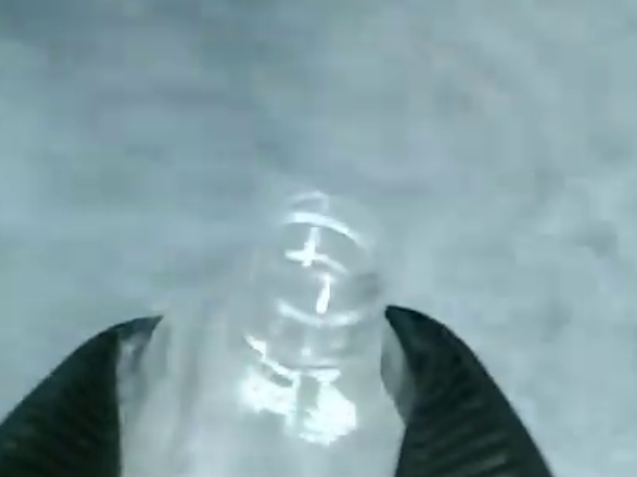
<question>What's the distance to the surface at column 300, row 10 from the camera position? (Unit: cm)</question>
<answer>It's about 15.9 cm away.</answer>
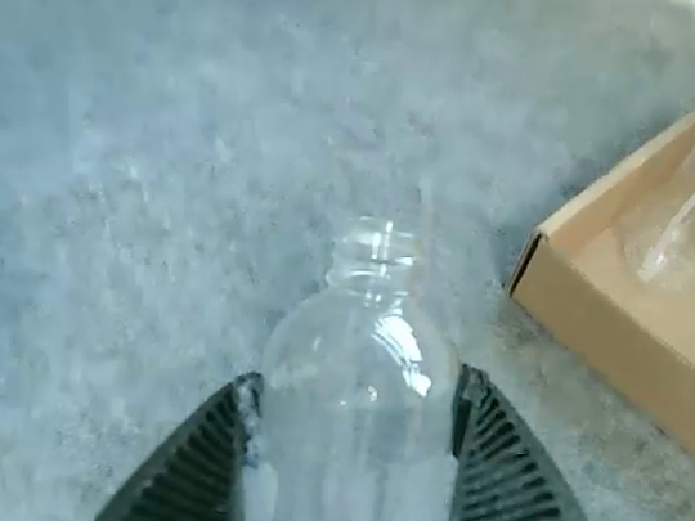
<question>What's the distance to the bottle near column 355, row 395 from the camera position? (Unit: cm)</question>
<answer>It's about 12.4 cm away.</answer>
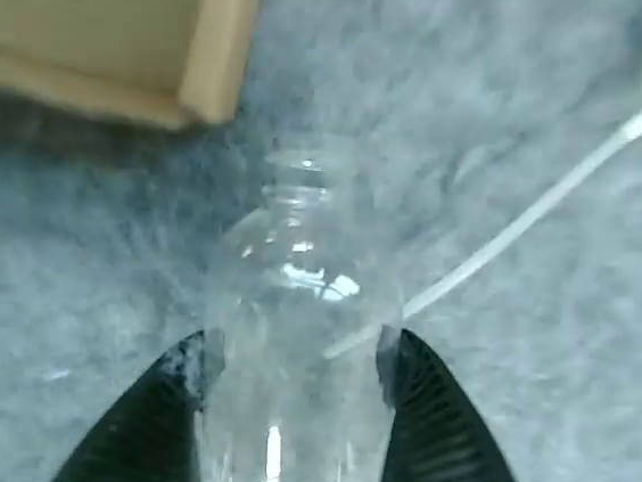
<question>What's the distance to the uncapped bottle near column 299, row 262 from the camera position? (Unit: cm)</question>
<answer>It's about 12.5 cm away.</answer>
